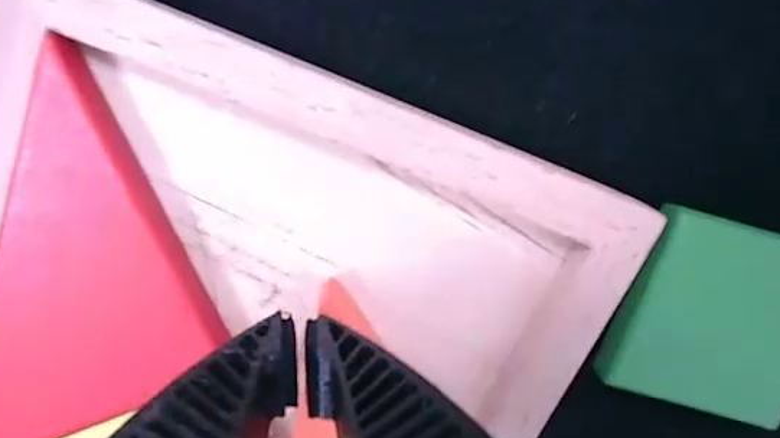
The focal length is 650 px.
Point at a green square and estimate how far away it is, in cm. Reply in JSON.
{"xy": [715, 317], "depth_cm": 11.9}
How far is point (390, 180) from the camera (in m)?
0.123
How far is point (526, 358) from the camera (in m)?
0.129
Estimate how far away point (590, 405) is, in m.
0.142
